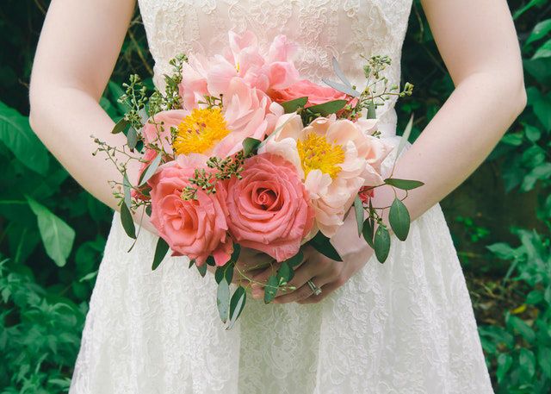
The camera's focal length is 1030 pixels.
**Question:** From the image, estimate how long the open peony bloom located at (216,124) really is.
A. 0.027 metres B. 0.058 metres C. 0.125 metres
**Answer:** C

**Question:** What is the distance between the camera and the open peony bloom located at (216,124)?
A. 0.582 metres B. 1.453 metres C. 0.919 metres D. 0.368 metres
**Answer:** C

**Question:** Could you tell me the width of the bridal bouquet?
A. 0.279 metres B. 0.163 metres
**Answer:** A

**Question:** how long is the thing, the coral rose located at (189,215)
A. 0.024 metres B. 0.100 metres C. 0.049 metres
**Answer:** B

